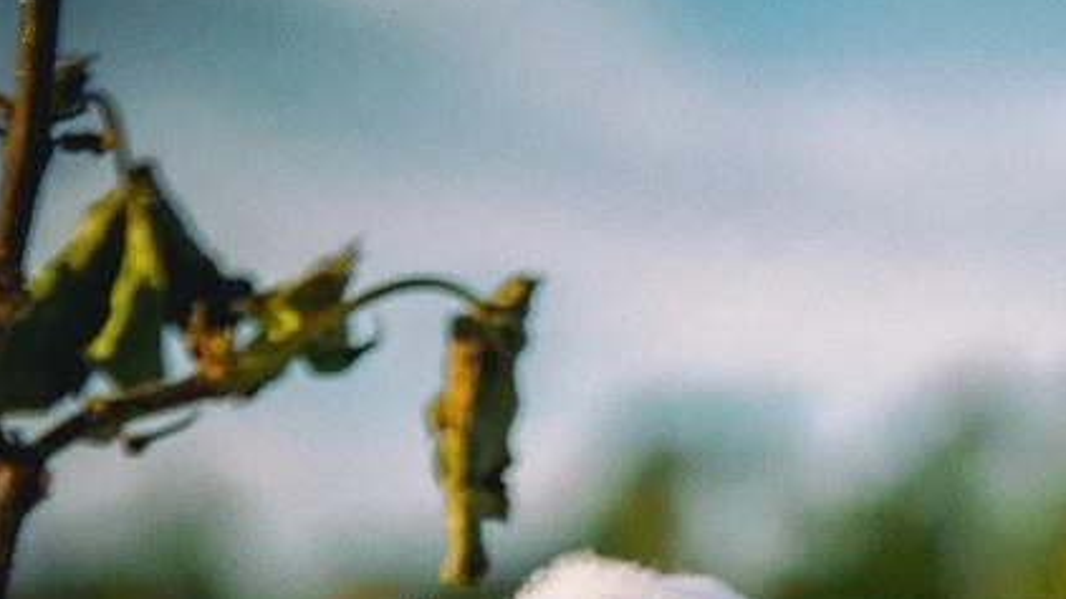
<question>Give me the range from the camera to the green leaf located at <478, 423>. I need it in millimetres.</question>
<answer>358</answer>
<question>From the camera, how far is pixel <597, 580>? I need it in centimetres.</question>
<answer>32.5</answer>
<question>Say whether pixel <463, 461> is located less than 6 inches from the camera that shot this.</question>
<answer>no</answer>
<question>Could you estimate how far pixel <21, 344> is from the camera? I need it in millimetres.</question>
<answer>347</answer>
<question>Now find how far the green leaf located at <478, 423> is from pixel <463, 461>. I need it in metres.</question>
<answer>0.004</answer>
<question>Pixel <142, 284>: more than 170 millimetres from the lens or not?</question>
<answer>yes</answer>
